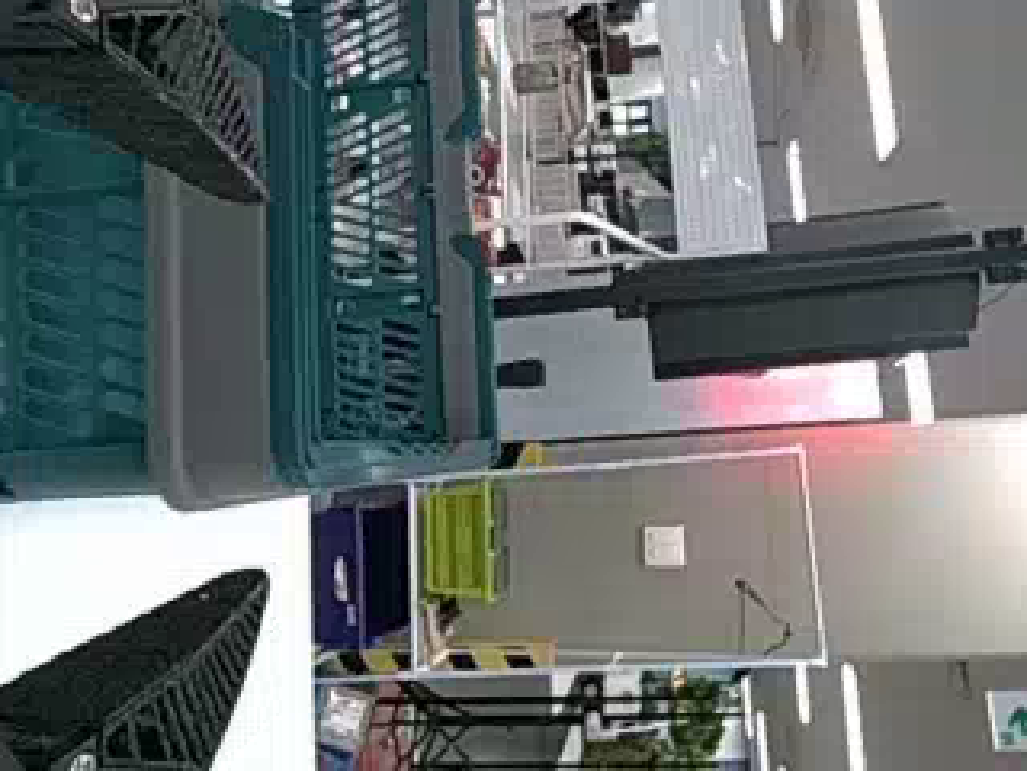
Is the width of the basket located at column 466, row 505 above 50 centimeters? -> No.
